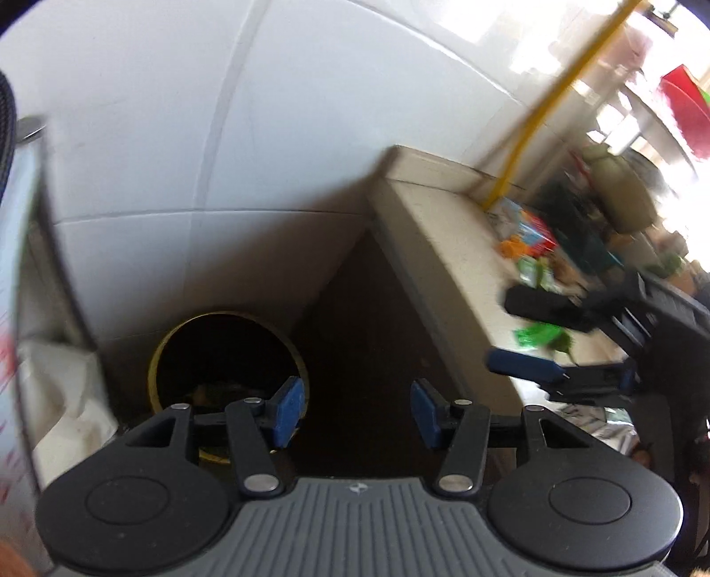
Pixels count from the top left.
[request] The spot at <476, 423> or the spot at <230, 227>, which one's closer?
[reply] That's the spot at <476, 423>.
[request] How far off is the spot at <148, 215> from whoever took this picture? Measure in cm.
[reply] 28.1 cm.
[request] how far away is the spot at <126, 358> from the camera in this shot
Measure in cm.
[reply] The spot at <126, 358> sits about 46.5 cm away.
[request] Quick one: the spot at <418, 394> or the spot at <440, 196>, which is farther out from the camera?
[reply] The more distant is the spot at <440, 196>.
